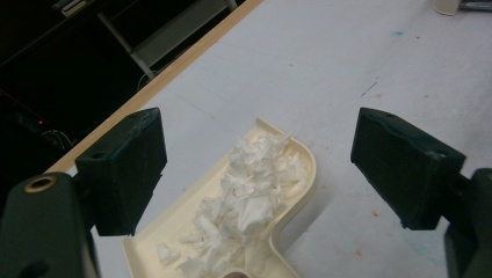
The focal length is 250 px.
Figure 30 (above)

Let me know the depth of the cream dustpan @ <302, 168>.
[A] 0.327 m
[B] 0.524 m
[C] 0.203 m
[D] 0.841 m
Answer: [C]
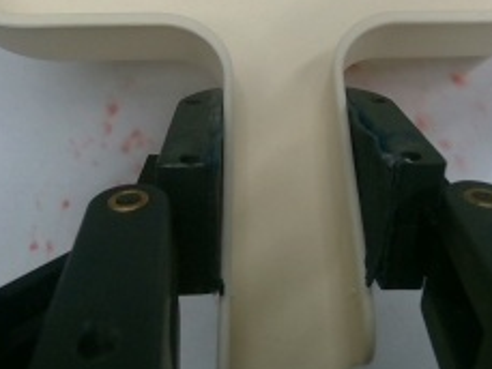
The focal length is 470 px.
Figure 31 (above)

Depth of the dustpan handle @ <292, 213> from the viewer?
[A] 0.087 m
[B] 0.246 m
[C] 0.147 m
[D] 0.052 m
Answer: [A]
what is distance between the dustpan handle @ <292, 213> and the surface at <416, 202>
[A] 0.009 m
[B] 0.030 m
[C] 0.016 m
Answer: [B]
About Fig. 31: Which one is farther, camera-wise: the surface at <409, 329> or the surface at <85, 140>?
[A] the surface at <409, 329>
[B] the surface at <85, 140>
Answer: [B]
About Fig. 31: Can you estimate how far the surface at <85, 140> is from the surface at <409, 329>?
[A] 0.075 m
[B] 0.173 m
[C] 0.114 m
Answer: [C]
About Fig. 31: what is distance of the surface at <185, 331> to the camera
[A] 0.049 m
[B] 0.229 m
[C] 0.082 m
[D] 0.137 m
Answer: [D]
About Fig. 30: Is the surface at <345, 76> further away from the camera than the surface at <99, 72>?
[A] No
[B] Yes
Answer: [A]
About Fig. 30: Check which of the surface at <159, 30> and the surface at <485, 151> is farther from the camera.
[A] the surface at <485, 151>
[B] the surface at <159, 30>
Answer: [B]
